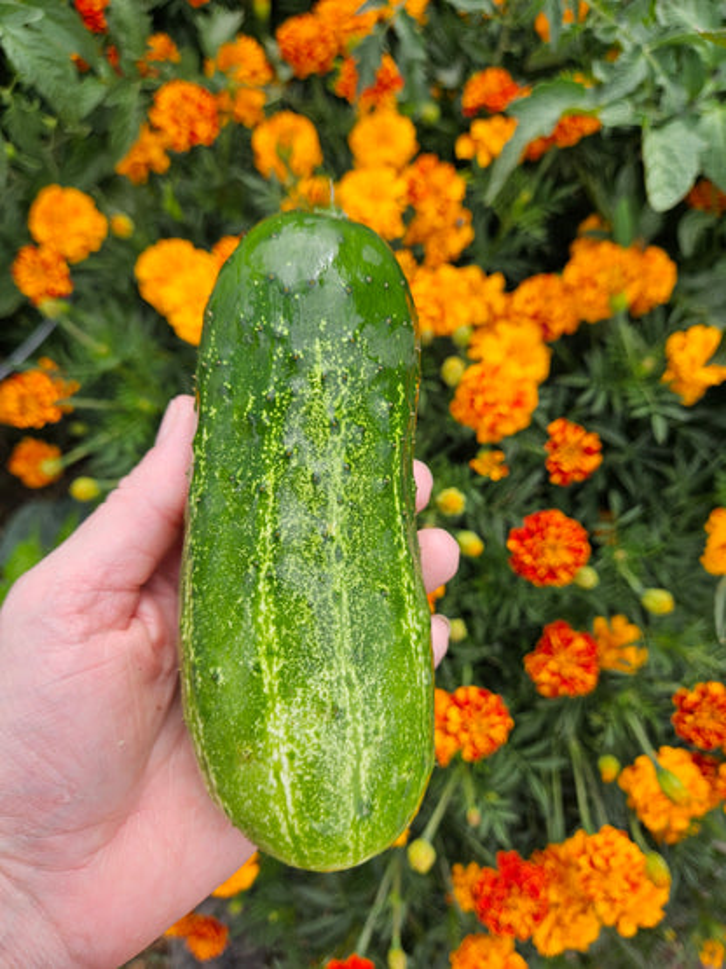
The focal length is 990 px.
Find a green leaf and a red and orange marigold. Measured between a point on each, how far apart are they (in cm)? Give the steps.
Green leaf: pixel (534, 124), depth ≈ 46.9 cm
Red and orange marigold: pixel (548, 547), depth ≈ 46.3 cm
Offset in the image plane ≈ 20.0 cm
Depth offset = 46.9 − 46.3 = 0.6 cm
Distance = √(offset in the image plane² + depth offset²) = √(20.0² + 0.6²) = 20.0 cm
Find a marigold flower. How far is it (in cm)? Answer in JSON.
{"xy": [178, 283], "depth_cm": 50.2}
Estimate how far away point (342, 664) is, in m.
0.414
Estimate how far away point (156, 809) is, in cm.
51.0
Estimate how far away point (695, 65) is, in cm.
48.2
